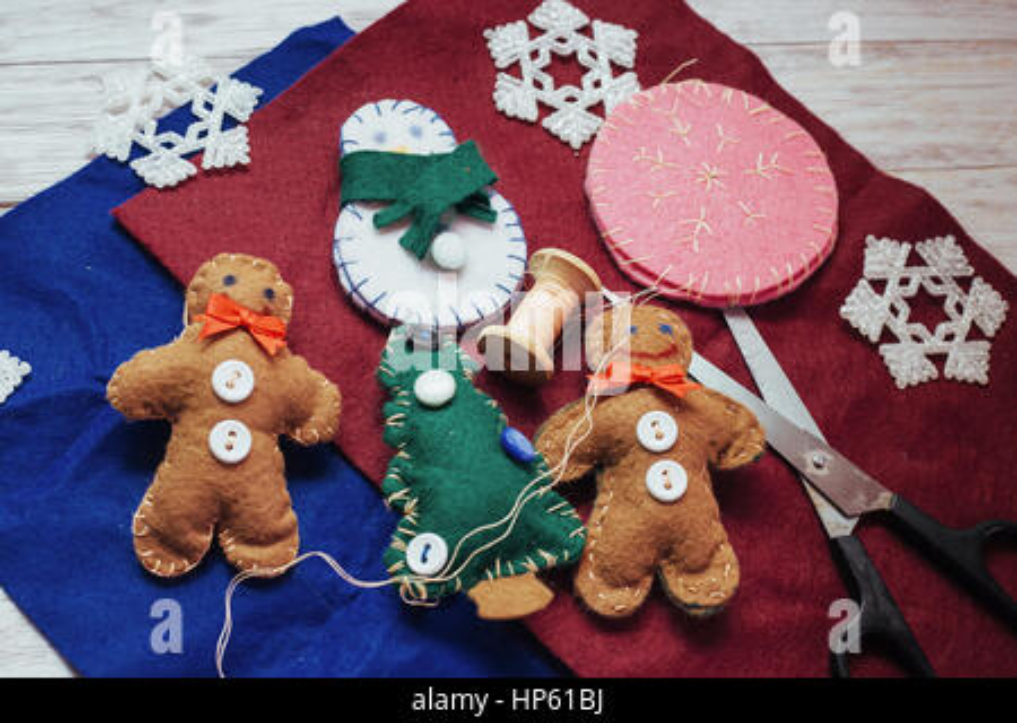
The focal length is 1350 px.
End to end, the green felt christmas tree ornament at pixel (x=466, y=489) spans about 4.0 inches.
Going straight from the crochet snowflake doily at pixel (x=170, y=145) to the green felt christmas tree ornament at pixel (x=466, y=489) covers 7.3 inches.
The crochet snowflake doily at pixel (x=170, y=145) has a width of 2.4 inches.
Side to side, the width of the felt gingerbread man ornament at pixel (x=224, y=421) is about 3.0 inches.
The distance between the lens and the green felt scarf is 19.2 inches.
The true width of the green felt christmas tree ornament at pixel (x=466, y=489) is 2.4 inches.
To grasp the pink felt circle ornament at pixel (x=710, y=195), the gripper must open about 3.9 inches.
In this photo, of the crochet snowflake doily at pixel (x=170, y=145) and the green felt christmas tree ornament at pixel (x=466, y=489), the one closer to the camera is the green felt christmas tree ornament.
